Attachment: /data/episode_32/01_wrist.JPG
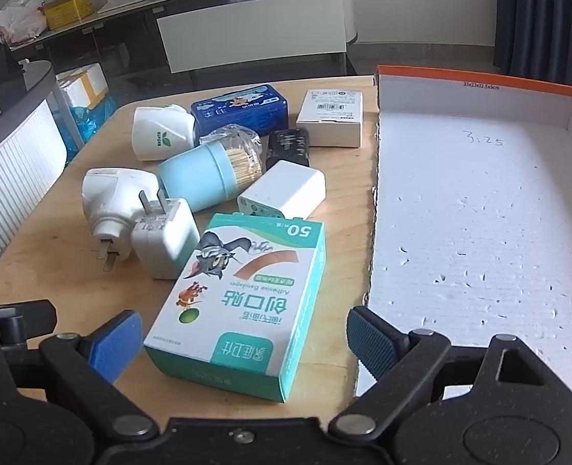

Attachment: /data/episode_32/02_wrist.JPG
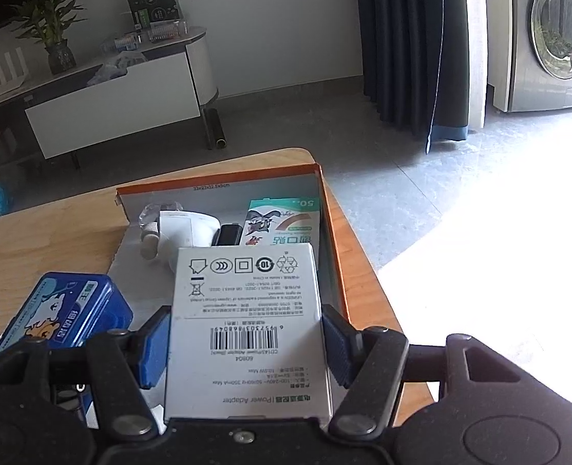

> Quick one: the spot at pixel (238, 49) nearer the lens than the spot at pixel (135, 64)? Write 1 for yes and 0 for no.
0
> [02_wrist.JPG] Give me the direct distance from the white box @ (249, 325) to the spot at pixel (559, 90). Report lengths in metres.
1.892
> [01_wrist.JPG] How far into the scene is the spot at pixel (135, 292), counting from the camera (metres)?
0.233
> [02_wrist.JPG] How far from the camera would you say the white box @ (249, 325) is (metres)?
0.115
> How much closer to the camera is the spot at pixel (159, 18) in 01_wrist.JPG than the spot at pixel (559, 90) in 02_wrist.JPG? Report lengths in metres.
0.315
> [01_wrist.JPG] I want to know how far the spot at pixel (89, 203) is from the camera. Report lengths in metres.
0.243
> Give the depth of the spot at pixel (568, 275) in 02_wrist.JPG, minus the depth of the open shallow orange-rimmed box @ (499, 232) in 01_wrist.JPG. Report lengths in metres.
0.539
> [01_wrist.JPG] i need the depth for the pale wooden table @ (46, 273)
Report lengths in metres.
0.255
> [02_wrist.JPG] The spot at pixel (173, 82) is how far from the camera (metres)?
1.109
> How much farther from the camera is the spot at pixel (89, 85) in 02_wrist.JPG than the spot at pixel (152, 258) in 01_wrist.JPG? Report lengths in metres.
0.827
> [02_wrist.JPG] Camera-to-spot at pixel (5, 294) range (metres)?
0.343
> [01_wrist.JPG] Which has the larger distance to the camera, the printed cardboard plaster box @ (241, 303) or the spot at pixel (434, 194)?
spot at pixel (434, 194)
